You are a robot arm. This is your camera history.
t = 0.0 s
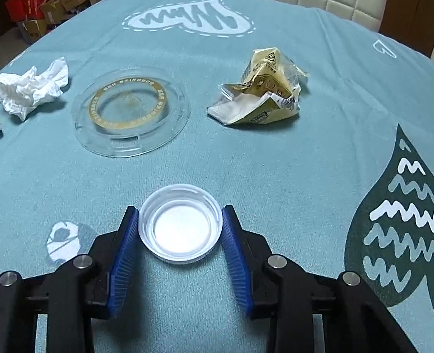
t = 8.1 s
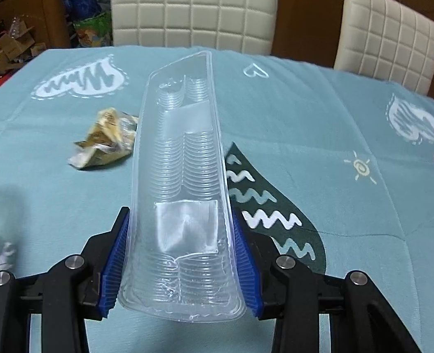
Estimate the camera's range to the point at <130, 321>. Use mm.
151
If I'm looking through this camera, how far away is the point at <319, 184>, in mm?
253
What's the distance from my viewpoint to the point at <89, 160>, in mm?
226
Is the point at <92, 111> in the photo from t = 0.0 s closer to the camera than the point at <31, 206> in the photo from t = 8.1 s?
Yes
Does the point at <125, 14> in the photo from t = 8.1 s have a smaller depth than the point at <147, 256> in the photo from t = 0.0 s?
No
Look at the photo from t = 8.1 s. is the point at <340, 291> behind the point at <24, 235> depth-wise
No
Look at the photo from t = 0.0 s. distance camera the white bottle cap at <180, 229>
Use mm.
125
